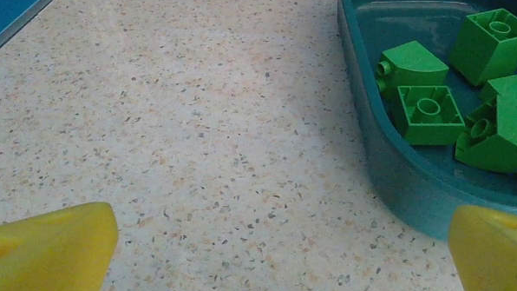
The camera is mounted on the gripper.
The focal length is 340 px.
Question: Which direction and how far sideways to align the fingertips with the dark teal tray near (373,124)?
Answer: Right: 4.0 cm

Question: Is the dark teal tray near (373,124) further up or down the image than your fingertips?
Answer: Up

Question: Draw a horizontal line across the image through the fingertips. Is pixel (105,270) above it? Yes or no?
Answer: No

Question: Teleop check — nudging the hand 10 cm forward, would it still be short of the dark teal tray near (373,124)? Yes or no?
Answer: No

